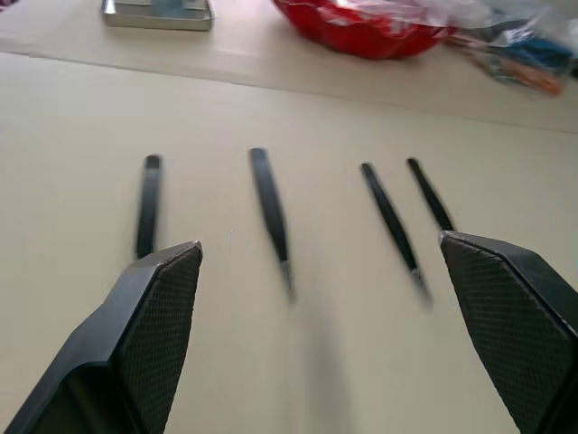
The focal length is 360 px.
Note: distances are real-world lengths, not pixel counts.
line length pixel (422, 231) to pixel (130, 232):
6.7 in
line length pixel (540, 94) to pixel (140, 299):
20.4 in
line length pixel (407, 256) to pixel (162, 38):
12.2 in
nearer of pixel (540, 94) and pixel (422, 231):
pixel (422, 231)
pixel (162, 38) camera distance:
13.6 in
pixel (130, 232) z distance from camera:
7.1 in
